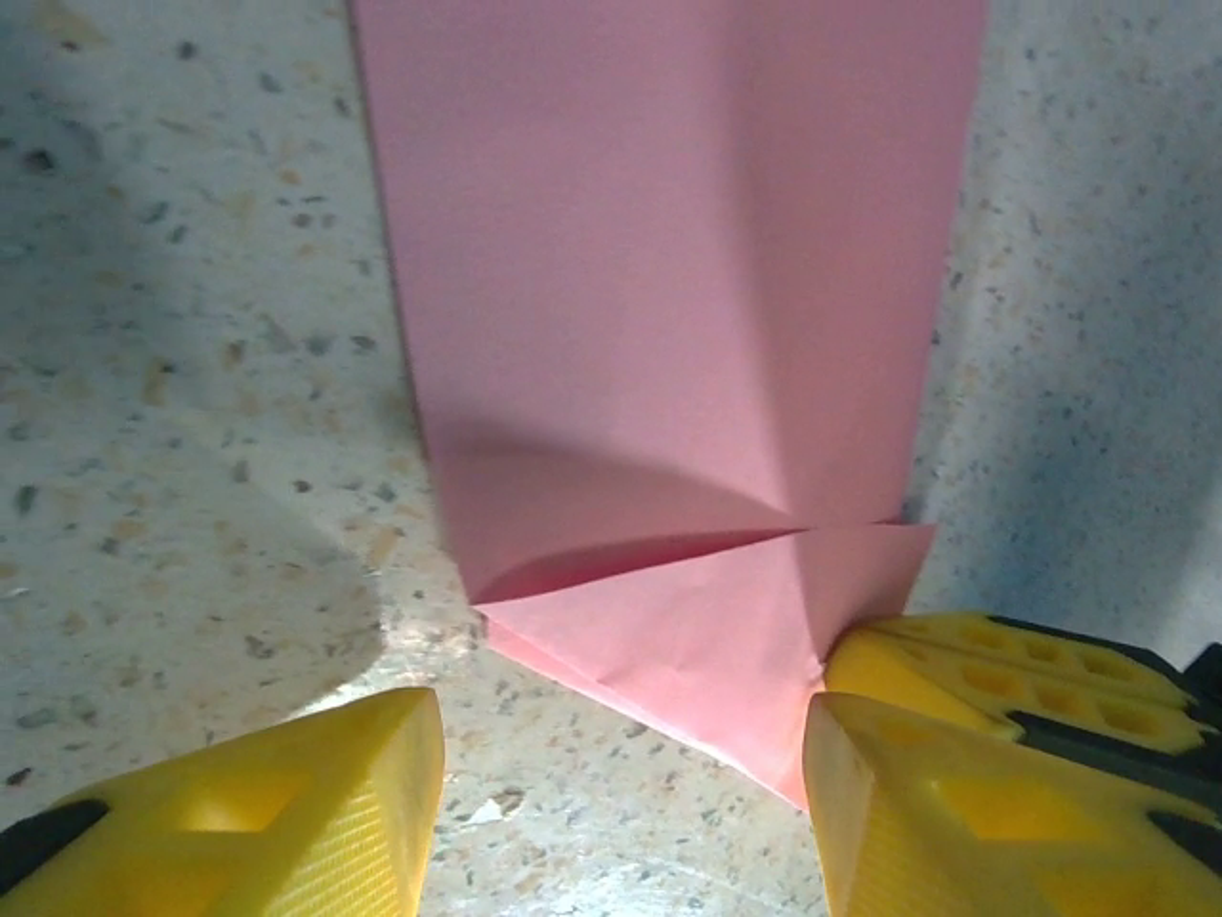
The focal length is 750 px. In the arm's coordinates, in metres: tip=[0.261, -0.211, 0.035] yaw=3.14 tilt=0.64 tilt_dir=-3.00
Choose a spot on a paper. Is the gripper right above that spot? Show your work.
Paper: pixel (669, 214)
Where the gripper would land: (522, 633)
Gap right in the picture ≈ 0.026 m
Gap up in the picture ≈ 0.059 m
Picture right, in the arm's axes = (cos(yaw), sin(yaw)) = (cos(3.14), sin(3.14)) = (-1.000, 0.002)
Picture up, in the arm's axes = (-sin(yaw), cos(yaw)) = (-0.002, -1.000)
Move = gap right × picture right + gap up × picture up = 0.026 × (-1.000, 0.002) + 0.059 × (-0.002, -1.000) = (-0.026, -0.059) m
New position = tip + move = (0.261, -0.211) + (-0.026, -0.059) = (0.235, -0.270) m
Length of the move = √((-0.026)² + (-0.059)²) = 0.064 m
Lined up (within 0.02 m)? 0.064 ≥ 0.02, so no
